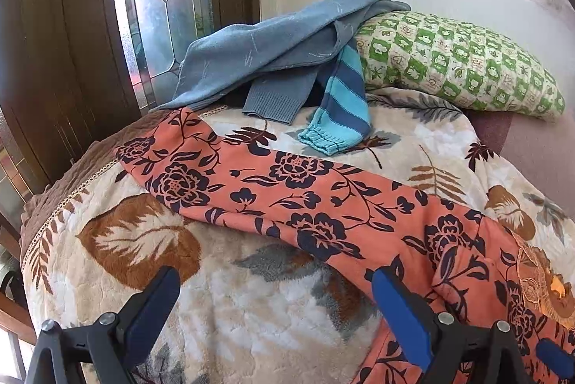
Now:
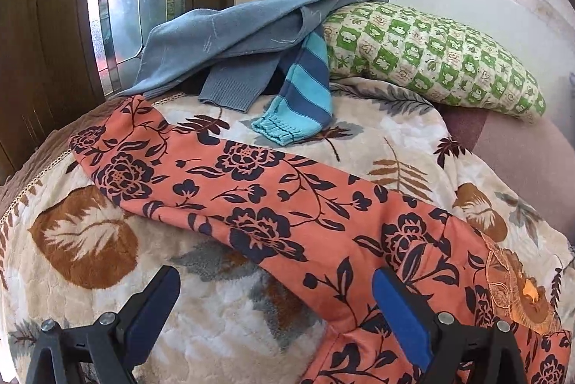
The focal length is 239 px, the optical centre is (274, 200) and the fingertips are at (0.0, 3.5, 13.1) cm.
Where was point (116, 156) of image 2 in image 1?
[170, 166]
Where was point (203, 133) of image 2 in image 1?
[252, 144]
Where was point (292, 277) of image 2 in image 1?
[355, 272]
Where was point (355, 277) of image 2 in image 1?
[406, 273]
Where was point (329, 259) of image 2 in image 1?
[382, 257]
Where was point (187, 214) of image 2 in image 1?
[253, 219]
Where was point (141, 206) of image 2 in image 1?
[202, 212]
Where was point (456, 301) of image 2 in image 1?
[487, 295]
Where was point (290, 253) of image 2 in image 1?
[349, 252]
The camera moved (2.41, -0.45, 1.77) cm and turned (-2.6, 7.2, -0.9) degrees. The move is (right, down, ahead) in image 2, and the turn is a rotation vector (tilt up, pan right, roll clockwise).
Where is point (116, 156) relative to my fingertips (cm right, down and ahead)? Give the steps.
In image 1: (170, 166)
Lens distortion: too large to triangulate
Estimated depth ≈ 21.7 cm
Right of the camera ≈ -17.2 cm
Down from the camera ≈ -4.8 cm
From the fingertips = (right, down, depth) - fingertips = (-17.2, -4.8, 21.7) - (0.0, 3.5, 13.1) = (-17.2, -8.3, 8.6) cm
Is that point where the fingertips would close? no
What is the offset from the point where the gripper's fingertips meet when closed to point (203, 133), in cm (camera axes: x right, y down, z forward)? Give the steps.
In image 1: (252, 144)
Lens distortion: too large to triangulate
Estimated depth ≈ 29.6 cm
Right of the camera ≈ -9.3 cm
Down from the camera ≈ -8.9 cm
From the fingertips = (right, down, depth) - fingertips = (-9.3, -8.9, 29.6) - (0.0, 3.5, 13.1) = (-9.3, -12.4, 16.5) cm
Is that point where the fingertips would close? no
